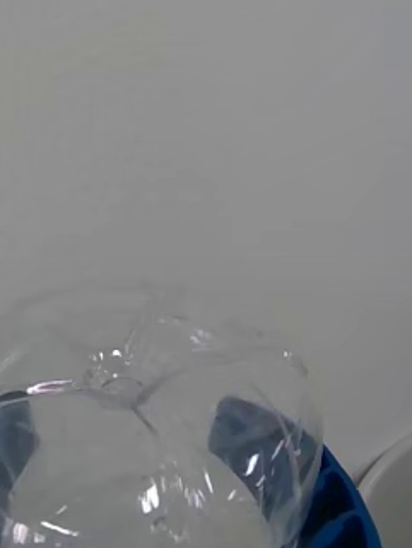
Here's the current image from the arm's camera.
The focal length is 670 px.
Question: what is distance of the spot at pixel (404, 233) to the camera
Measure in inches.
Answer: 12.1

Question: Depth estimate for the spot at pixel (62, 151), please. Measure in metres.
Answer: 0.198

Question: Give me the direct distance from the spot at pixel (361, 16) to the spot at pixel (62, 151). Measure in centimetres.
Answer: 12.6

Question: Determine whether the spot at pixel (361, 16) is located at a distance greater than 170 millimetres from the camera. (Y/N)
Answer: Y.

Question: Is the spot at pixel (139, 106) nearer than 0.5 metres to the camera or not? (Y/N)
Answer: Y.

